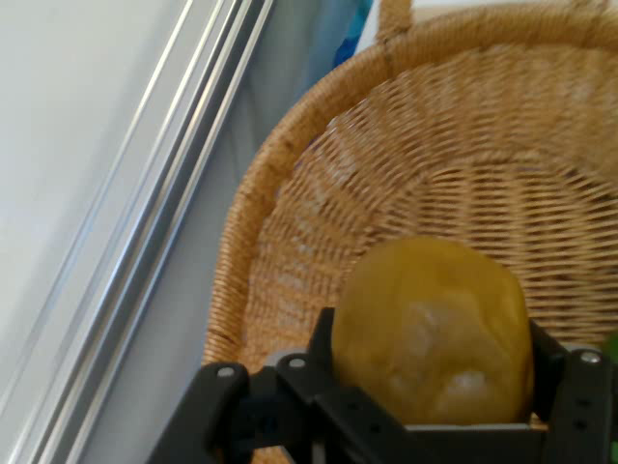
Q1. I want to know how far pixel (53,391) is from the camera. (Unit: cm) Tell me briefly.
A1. 41.2 cm from the camera.

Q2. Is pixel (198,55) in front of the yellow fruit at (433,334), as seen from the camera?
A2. No.

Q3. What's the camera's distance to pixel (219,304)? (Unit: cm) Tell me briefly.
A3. Somewhere near 28.1 cm.

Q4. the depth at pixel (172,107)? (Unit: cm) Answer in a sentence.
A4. That's 47.1 cm.

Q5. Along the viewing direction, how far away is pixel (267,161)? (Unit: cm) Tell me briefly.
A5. Looks like 30.3 cm.

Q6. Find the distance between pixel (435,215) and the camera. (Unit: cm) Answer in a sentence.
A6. It's about 33.8 cm away.

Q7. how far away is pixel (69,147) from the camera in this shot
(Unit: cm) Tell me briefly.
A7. 47.2 cm or so.

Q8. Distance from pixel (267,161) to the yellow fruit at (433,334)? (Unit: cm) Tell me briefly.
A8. Roughly 18.7 cm in a straight line.

